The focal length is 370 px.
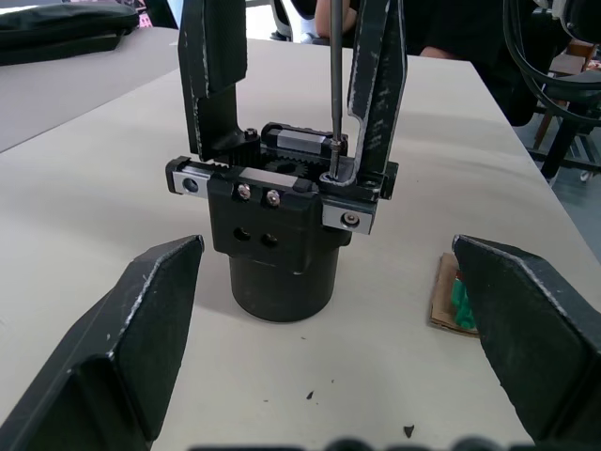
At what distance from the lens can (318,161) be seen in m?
0.146

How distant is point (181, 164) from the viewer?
0.134 metres

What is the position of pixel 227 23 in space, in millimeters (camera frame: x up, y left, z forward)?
(62, 23, 115)

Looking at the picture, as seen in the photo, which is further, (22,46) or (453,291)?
(22,46)

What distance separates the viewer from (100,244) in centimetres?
19.1

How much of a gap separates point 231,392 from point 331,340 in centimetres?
4.3

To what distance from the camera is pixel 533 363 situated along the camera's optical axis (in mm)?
68

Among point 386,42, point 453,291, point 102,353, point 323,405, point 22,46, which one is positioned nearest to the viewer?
point 102,353

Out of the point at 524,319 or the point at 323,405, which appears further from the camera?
the point at 323,405

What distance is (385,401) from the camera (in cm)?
12.7

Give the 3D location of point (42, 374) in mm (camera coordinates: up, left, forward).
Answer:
(-23, 40, 56)

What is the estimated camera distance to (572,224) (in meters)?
0.218

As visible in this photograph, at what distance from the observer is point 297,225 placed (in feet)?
0.377

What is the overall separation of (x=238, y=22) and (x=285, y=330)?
4.54 inches

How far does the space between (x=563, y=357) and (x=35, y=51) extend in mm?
637

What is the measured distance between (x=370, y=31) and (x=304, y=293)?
0.314 feet

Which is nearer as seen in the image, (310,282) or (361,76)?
(361,76)

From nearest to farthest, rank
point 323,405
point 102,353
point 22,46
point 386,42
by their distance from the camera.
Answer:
point 102,353 < point 386,42 < point 323,405 < point 22,46

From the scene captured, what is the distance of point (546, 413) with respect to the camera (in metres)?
0.064

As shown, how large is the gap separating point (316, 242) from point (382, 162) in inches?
1.35

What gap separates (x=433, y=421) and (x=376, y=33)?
12.0 cm

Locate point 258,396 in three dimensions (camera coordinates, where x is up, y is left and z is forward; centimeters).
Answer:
(-6.1, 1.4, 12.8)

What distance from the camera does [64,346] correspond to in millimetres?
59
